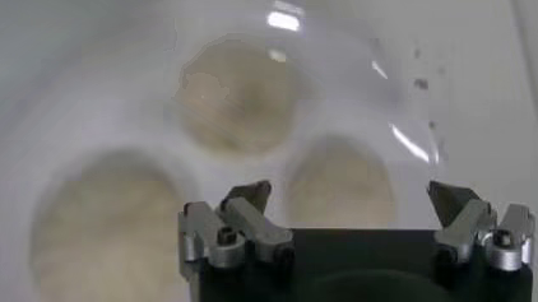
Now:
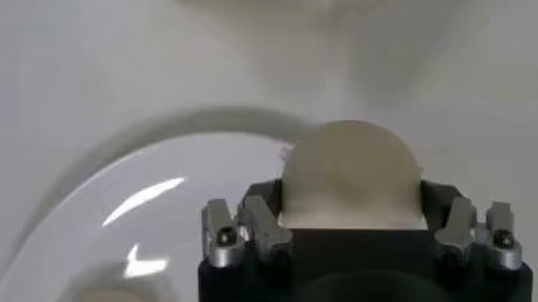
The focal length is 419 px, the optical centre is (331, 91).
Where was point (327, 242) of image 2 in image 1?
on the gripper
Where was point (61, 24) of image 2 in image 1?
out of view
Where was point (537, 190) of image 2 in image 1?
out of view
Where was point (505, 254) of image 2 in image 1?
on the gripper
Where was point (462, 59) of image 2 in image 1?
out of view
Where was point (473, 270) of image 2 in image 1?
on the gripper
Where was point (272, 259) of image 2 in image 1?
on the gripper
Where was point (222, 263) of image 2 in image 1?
on the gripper
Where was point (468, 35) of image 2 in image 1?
out of view
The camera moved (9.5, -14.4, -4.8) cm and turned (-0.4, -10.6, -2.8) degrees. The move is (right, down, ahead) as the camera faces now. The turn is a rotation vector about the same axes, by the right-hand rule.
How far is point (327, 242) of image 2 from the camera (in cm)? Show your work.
In image 1: it moves with the camera, so can't triangulate
Depth by eye ≈ 15.6 cm
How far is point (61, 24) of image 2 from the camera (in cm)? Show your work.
In image 1: out of view, so can't triangulate
Depth by eye ≈ 35.9 cm
